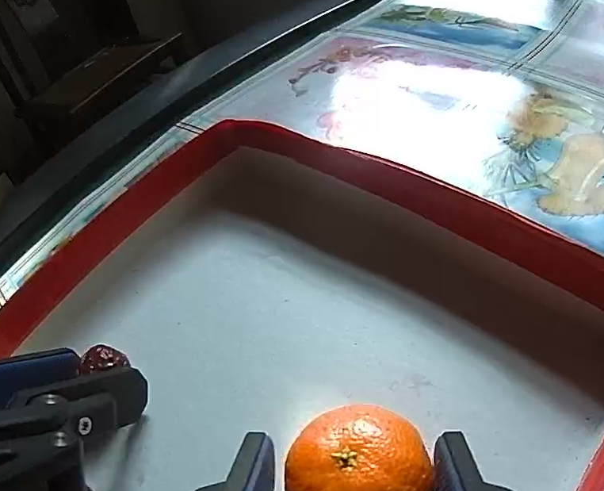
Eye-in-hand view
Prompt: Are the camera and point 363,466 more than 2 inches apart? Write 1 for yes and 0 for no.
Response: 1

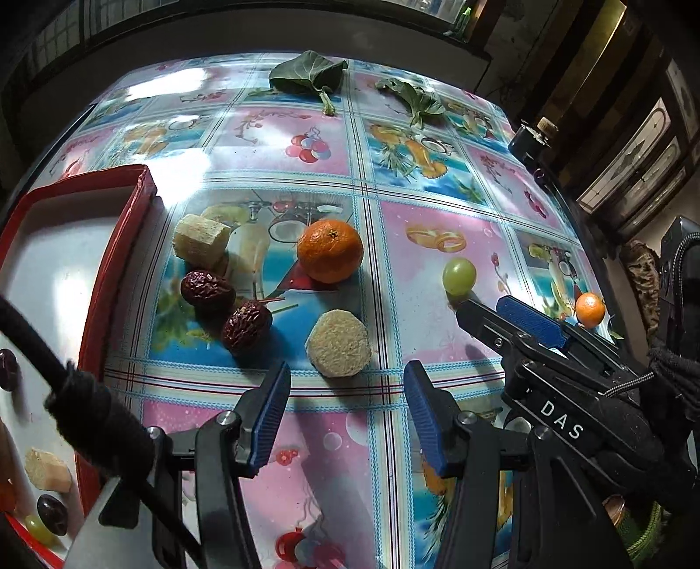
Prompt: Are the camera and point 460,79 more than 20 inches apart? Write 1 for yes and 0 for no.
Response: 1

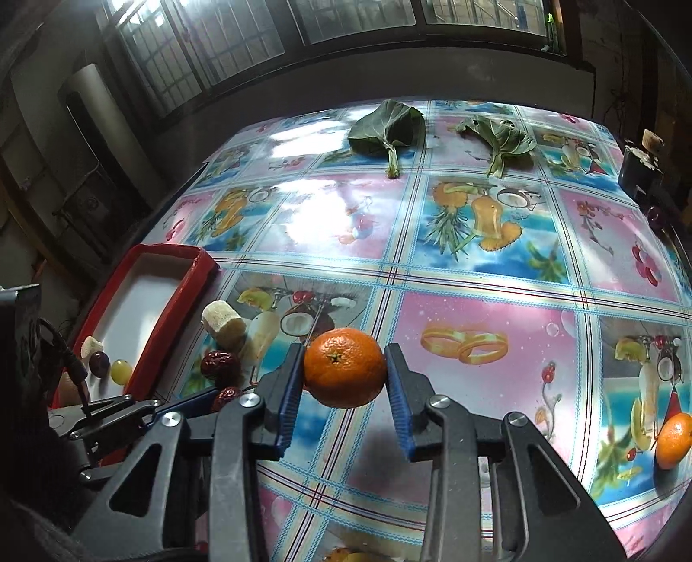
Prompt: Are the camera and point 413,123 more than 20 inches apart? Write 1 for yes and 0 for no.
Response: 0

